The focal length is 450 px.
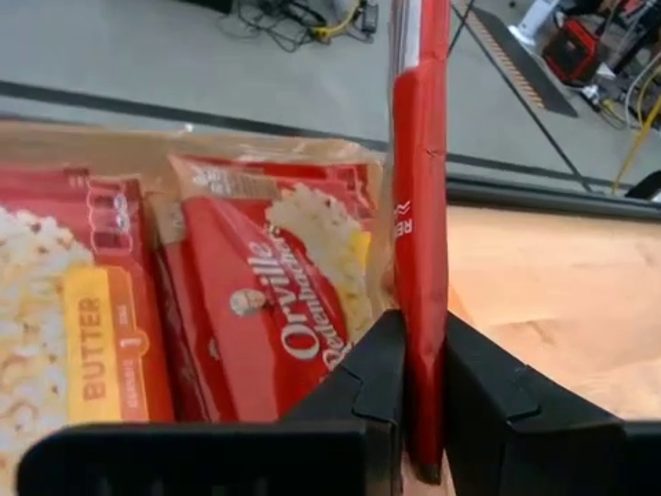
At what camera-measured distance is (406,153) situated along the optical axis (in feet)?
0.319

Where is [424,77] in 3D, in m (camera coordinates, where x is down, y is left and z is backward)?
(-0.038, -0.021, -0.097)

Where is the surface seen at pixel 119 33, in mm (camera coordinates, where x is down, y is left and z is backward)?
(-814, 798, -1779)

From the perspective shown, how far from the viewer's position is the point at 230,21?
2.155 metres

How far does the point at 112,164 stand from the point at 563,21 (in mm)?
4520

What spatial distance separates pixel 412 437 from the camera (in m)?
0.082

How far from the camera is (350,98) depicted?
217.1cm

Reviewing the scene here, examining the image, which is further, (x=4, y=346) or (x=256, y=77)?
(x=256, y=77)

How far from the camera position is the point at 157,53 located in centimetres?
179.0

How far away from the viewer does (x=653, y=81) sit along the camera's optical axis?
382.1 cm

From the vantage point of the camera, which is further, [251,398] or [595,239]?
[595,239]

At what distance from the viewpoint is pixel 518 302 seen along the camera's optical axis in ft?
1.074

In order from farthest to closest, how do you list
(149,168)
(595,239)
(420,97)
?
(595,239), (149,168), (420,97)

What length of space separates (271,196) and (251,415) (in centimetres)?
10.2

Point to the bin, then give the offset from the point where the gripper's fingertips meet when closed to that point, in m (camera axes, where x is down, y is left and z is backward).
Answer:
(95, 135), offset (-0.066, 0.118, -0.086)

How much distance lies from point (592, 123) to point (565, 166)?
97.7 centimetres

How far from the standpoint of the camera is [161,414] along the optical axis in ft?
0.503

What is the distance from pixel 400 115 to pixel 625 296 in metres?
0.399
